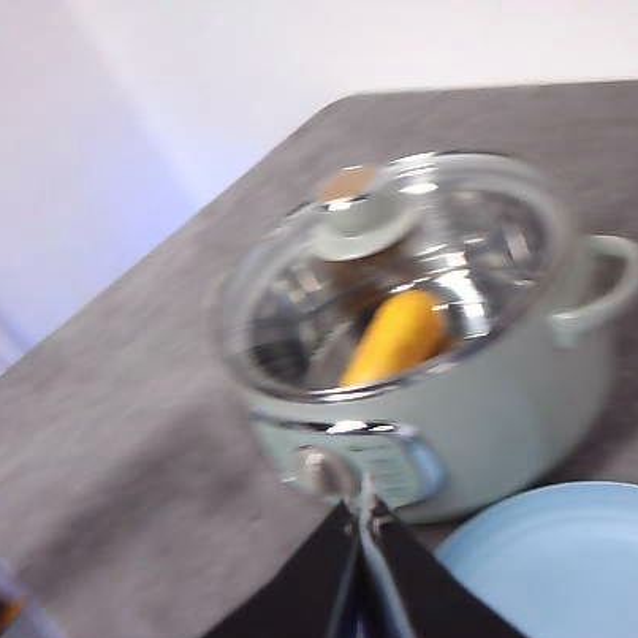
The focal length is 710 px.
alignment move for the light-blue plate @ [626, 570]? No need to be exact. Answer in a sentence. Jog 144 millimeters right and 167 millimeters down.
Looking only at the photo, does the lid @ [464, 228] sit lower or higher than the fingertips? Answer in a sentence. In the photo, the lid @ [464, 228] appears higher than the fingertips.
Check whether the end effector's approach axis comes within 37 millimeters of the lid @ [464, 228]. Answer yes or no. no
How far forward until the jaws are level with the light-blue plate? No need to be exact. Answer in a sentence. It's 210 millimeters.
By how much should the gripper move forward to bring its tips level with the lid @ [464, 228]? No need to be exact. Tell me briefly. Still 399 millimeters.
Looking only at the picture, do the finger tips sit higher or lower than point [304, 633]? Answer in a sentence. The finger tips are higher in the picture.
